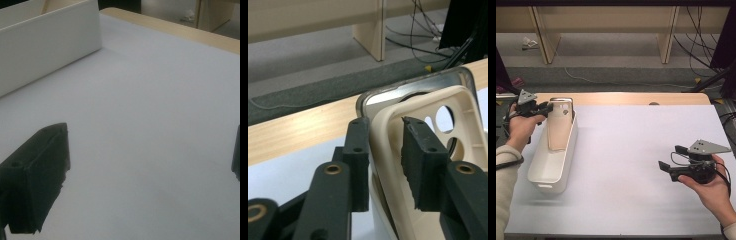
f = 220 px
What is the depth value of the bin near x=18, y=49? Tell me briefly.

It's 32.3 cm away.

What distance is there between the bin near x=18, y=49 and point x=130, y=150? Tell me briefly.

My estimate is 22.5 cm.

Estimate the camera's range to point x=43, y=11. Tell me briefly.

Estimated at 44.1 cm.

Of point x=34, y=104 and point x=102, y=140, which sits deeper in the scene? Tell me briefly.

Point x=34, y=104 sits farther back.

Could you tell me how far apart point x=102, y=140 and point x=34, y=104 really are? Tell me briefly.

About 13.2 cm.

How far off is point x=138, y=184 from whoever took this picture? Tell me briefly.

21.7 cm, roughly.

